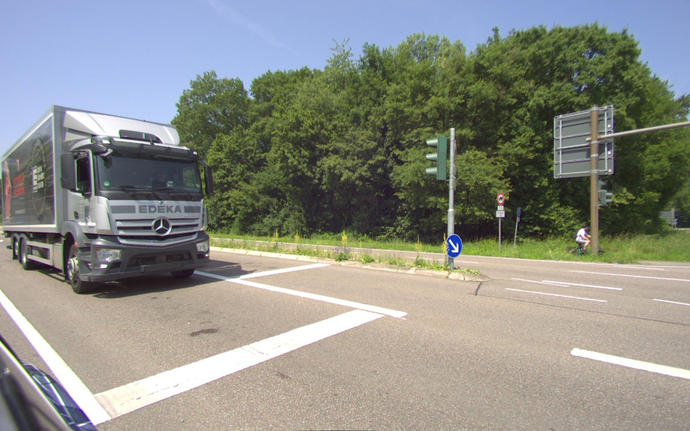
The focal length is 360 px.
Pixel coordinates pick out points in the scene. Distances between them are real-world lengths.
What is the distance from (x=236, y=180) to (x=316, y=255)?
3484cm

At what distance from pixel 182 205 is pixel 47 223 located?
3.14 metres

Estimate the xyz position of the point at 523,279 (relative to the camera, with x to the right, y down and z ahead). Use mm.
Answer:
(4617, 1588, 9006)

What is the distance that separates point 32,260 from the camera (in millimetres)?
10302

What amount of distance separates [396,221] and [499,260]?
1403 cm

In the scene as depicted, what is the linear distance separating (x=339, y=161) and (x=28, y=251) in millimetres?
20957

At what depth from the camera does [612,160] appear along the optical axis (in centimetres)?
1542

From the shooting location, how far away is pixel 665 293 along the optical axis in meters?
7.27

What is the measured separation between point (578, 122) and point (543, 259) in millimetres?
6424

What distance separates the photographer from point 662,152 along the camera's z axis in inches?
1017

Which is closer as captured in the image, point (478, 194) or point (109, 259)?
point (109, 259)

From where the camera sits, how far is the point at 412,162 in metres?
25.6

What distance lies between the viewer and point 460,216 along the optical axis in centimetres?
2350

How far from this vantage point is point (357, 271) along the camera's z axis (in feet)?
31.6

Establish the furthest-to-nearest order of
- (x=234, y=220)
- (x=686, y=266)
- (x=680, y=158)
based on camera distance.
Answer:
(x=234, y=220) → (x=680, y=158) → (x=686, y=266)

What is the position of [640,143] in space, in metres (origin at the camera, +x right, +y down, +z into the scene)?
(23.12, -5.26, 27.55)

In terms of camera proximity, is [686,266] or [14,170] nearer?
[14,170]

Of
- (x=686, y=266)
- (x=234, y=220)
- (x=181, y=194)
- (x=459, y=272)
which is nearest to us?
(x=181, y=194)

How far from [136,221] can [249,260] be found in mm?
5230

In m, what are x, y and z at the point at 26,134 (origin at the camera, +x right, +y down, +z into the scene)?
(-8.42, -2.08, 9.64)

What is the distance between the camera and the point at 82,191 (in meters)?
6.96

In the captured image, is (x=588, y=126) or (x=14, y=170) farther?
(x=588, y=126)

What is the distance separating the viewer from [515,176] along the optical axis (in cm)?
2678
